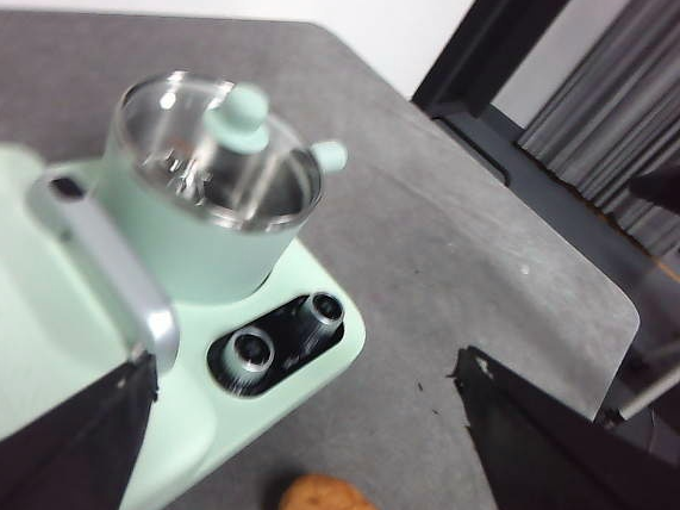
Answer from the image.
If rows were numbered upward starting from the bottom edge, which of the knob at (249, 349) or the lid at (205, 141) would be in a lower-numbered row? The knob.
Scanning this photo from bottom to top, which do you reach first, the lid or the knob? The knob.
